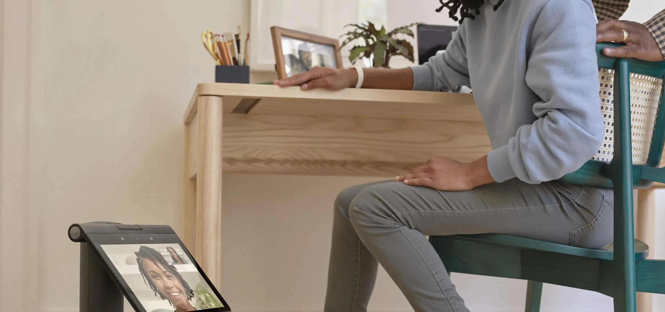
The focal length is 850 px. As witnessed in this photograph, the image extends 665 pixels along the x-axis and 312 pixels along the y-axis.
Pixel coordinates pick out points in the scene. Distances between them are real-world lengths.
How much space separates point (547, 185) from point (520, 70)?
0.62 feet

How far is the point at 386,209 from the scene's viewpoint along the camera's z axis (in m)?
1.38

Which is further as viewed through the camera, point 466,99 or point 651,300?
point 651,300

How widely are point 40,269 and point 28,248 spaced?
6cm

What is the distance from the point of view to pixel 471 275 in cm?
234

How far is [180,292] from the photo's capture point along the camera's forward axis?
1117 mm

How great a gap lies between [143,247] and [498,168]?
21.9 inches

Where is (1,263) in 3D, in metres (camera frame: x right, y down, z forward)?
(-0.84, 0.27, 2.13)

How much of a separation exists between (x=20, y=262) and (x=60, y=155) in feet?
0.95

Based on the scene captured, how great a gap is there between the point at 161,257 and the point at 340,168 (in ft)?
3.17

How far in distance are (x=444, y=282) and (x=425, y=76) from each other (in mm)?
531

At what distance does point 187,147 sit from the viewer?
2129 millimetres

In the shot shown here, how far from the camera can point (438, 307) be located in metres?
1.36

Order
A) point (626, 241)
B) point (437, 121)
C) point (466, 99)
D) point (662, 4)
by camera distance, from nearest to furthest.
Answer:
point (626, 241), point (466, 99), point (437, 121), point (662, 4)

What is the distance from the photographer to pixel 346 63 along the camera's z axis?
89.8 inches

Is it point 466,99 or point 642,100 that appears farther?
point 466,99

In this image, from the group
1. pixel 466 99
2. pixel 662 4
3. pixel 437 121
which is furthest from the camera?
pixel 662 4

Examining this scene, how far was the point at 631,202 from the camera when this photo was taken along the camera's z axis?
4.24ft

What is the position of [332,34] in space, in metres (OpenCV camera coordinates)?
(0.00, -0.32, 2.23)

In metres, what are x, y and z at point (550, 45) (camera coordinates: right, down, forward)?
(0.33, -0.17, 1.30)

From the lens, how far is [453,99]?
5.45 feet

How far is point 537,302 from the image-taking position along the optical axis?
1.69 meters
